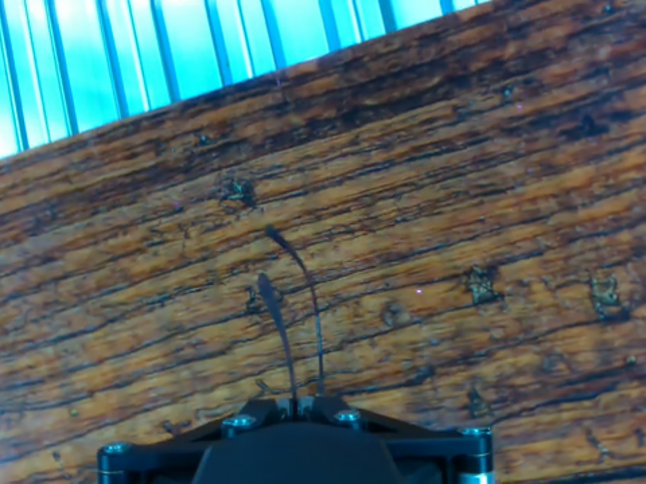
[request] What's the z-distance of the spot at column 4, row 291 from the camera?
[reply] ~43.7 centimetres
[request] Give an estimate of the distance between the spot at column 148, row 330 and the spot at column 22, row 245.
[reply] ~11.4 centimetres
[request] please estimate depth for the spot at column 198, row 319
[reply] ~42.2 centimetres
[request] From where this photo was taken, how far away is the spot at column 164, row 156?
[reply] ~43.3 centimetres
[request] I'd like to know the distance between the spot at column 164, row 156 and the spot at column 4, row 291.
[reply] ~15.4 centimetres
[request] please estimate depth for the spot at column 148, row 330
[reply] ~42.5 centimetres
[request] what depth is the spot at column 22, row 245 at
[reply] ~43.8 centimetres
